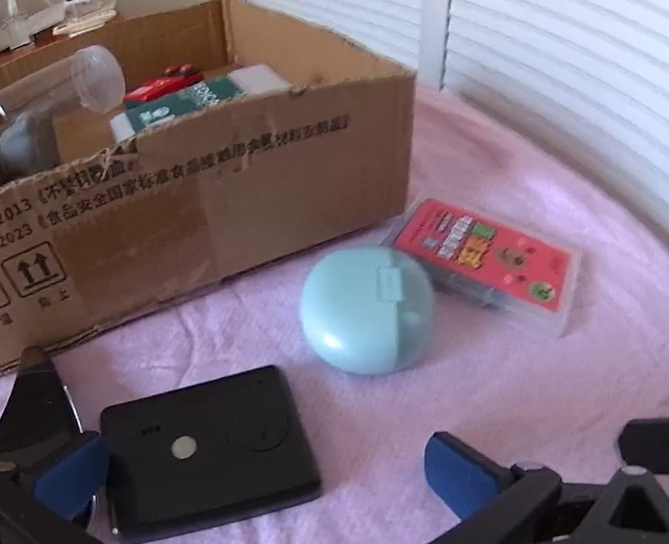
Question: Point to a brown cardboard box, then give the depth in cm.
Answer: (246,198), 17.9 cm

Question: How far does the point at (161,196) lie from the point of view of this shot (cm)? Leave out the unit.
Answer: 15.9

Question: Depth to the point at (414,394), please. [cm] Leave out the unit.
Answer: 16.8

Question: Say the depth of the light blue round case. [cm] Leave out the unit.
Answer: 16.9

